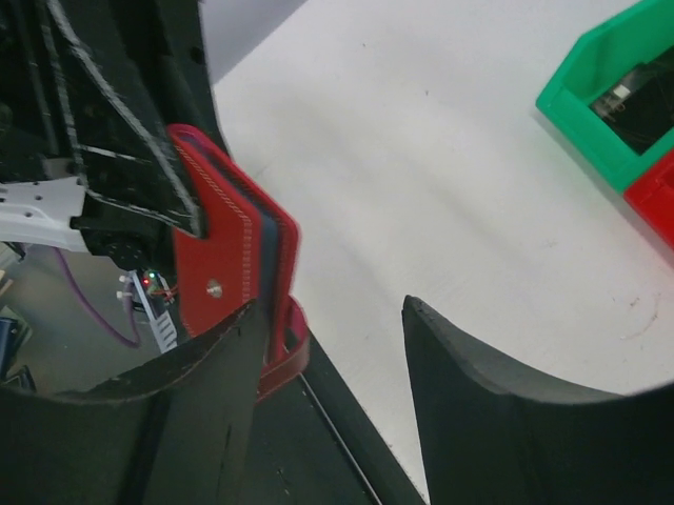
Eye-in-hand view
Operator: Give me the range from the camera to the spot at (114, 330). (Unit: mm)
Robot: About 522 millimeters from the camera.
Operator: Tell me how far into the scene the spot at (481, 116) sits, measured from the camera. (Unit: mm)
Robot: Roughly 437 millimeters.
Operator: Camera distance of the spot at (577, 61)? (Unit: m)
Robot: Roughly 0.349 meters.
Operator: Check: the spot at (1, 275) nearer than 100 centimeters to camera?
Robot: Yes.
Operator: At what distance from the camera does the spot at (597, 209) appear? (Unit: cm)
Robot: It's 36.0 centimeters away.
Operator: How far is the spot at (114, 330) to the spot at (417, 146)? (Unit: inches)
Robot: Straight line: 17.2 inches.
